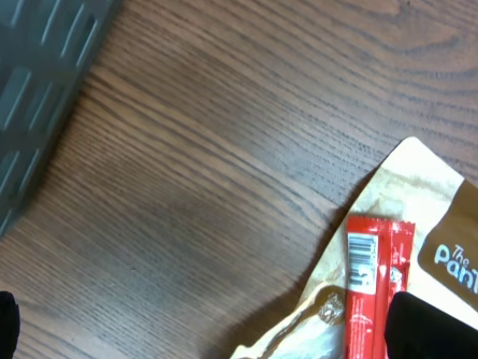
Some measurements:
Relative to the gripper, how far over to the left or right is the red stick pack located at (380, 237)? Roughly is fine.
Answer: Right: 4 inches.
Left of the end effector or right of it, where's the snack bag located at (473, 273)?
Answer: Right.
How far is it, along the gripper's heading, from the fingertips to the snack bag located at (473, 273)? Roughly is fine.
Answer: About 3 inches.
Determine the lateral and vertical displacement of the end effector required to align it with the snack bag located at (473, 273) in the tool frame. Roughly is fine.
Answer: Right: 6 inches, down: 2 inches.
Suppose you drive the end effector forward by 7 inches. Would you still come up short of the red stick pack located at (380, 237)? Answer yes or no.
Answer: No.
